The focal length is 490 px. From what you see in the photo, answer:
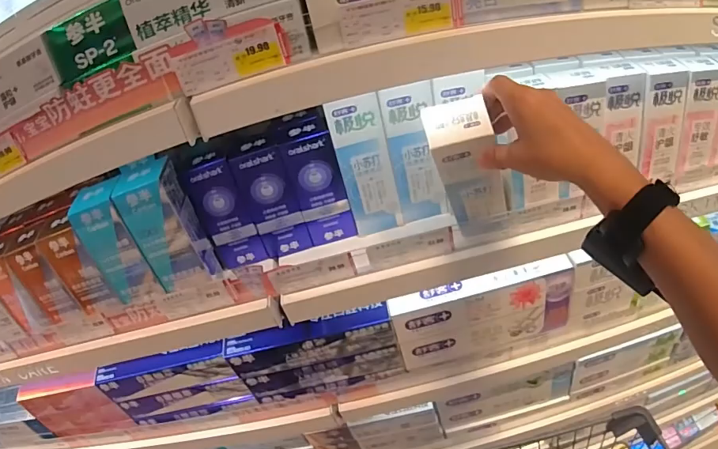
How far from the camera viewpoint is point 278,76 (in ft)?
1.27

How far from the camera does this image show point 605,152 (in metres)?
0.32

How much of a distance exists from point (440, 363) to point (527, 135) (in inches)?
16.59

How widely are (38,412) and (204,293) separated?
44.8 cm

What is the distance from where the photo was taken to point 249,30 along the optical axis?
1.185ft

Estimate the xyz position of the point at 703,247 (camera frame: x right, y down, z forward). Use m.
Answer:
(0.219, 0.011, 0.254)

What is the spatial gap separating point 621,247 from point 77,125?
18.26 inches

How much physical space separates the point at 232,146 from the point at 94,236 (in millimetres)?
182

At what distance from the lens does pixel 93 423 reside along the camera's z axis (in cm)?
67.0

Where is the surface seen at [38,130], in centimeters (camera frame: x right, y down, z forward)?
(-30.3, -9.3, 37.9)

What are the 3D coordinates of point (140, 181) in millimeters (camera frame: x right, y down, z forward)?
(-222, -46, 458)

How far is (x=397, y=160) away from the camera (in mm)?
533

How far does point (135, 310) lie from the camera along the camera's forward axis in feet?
1.76

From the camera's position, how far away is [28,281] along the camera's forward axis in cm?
49.5

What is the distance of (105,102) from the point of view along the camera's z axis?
385mm

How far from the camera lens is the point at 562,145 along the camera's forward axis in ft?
1.05
